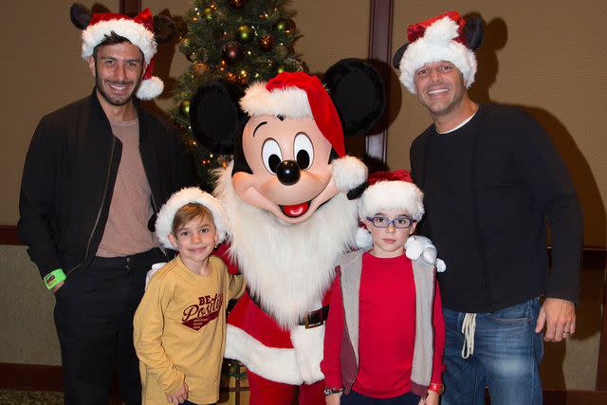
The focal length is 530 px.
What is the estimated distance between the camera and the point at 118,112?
221cm

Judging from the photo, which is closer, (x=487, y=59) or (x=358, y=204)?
(x=358, y=204)

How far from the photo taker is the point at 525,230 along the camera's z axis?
6.10 ft

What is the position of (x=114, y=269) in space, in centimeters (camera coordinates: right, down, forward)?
(-77, 27, 214)

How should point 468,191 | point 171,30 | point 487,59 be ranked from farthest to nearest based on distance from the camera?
point 487,59 > point 171,30 > point 468,191

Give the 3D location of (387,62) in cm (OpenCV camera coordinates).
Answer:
(51, -86, 325)

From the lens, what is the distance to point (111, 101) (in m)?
2.14

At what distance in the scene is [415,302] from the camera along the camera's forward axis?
185 centimetres

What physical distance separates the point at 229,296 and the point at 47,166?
0.89 m

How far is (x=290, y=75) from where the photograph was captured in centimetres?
203

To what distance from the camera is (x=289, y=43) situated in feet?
9.28

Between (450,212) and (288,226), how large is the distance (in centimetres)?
61

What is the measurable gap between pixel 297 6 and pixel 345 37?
14.1 inches

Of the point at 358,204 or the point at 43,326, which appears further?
the point at 43,326

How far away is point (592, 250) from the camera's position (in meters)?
3.20

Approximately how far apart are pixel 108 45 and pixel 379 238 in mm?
1324

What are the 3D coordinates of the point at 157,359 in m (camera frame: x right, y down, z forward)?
(-0.53, 0.57, 1.92)

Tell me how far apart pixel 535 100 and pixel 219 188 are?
7.06 ft

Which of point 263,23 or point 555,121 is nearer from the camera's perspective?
point 263,23

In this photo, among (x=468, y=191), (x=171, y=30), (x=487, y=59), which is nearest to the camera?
(x=468, y=191)

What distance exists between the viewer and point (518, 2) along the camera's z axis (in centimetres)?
319

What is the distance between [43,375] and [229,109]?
8.26ft

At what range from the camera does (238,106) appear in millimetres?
2125
